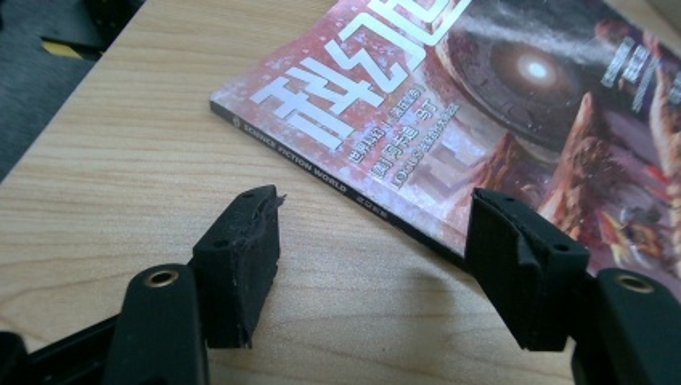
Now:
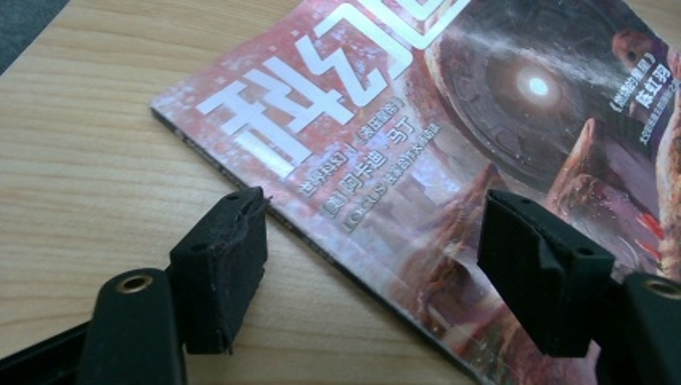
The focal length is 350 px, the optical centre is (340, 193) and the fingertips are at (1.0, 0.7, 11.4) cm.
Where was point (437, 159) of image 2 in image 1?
[461, 130]
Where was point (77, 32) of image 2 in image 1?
[136, 49]
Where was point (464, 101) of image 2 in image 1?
[476, 85]
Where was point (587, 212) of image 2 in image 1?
[598, 166]
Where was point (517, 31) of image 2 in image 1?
[512, 26]
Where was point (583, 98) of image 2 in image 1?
[577, 77]
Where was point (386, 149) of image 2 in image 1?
[416, 124]
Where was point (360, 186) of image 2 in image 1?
[400, 153]
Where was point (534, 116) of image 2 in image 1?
[537, 93]
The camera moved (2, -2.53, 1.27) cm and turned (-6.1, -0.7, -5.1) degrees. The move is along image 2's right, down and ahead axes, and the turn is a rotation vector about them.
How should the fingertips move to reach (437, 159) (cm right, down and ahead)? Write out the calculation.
Match in image 1: (461, 130)
Lens distortion: small
With the camera's turn undone = (461, 130) rotated by (6.1, 0.7, 5.1) degrees = (476, 102)
Disparity in y = 102 − 159 = -57 px
Pixels from centre = 102 − 193 = -91 px
Depth = (focal length × move down − pixels from centre × move ahead) / disparity = (350 × (-2.53) − (-91) × 1.27) / (-57) = (-885.5 − (-115.57)) / (-57) = -769.93 / (-57) = 13.5 cm
Right of the camera = (x − centre x) × depth / focal length = (437 − 340) × 13.5 / 350 = 3.7 cm
Down from the camera = (y − centre y) × depth / focal length = (159 − 193) × 13.5 / 350 = -1.3 cm
From the fingertips = (right, down, depth) − fingertips = (3.7, -1.3, 13.5) − (1.0, 0.7, 11.4) = (2.7, -2.0, 2.1) cm
Between the fingers? no
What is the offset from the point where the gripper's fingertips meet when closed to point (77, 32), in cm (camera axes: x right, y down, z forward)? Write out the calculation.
Match in image 1: (136, 49)
Lens distortion: small
With the camera's turn undone = (136, 49) rotated by (6.1, 0.7, 5.1) degrees = (147, -14)
Disparity in x = 147 − 77 = 70 px
Pixels from centre = 147 − 340 = -193 px
Depth = (focal length × move right − pixels from centre × move ahead) / disparity = (350 × 2 − (-193) × 1.27) / 70 = (700 − (-245.11)) / 70 = 945.11 / 70 = 13.5 cm
Right of the camera ≈ -10.3 cm
Down from the camera ≈ -6.3 cm
From the fingertips = (right, down, depth) − fingertips = (-10.3, -6.3, 13.5) − (1.0, 0.7, 11.4) = (-11.3, -7.0, 2.1) cm
Between the fingers? no
